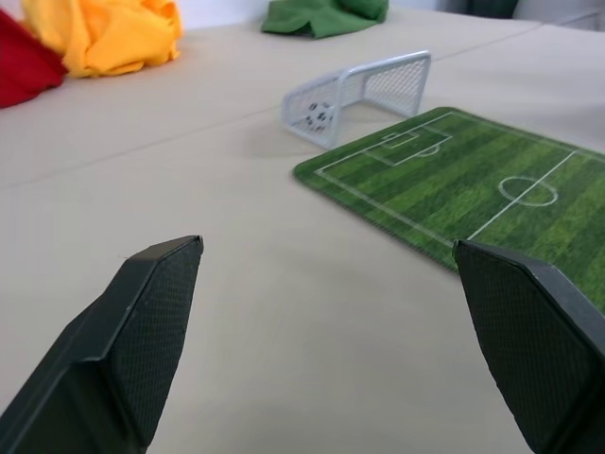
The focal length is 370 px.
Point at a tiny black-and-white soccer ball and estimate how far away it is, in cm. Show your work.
Pixel: (319, 115)
Edges: (317, 132), (320, 102)
Apparent size = sqrt((320 - 317)^2 + (132 - 102)^2) = 30 px
Actual size ≈ 2.4 cm
Depth = focal length * actual size / apparent size = 370 * 2.4 / 30 = 29.6 cm
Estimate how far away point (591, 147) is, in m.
0.285
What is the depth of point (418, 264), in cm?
18.4
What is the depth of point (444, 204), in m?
0.220
